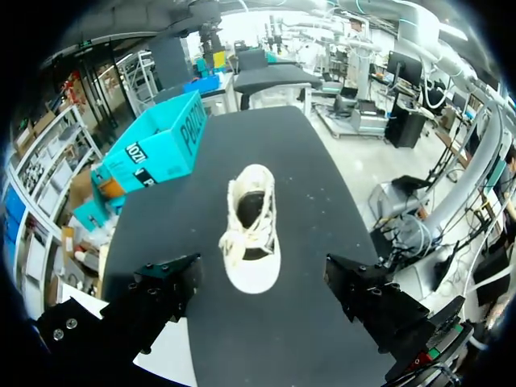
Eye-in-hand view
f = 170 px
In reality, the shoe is 78 mm wide.
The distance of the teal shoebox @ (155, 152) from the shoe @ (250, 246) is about 363 mm.
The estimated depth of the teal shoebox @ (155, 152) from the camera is 378 mm.
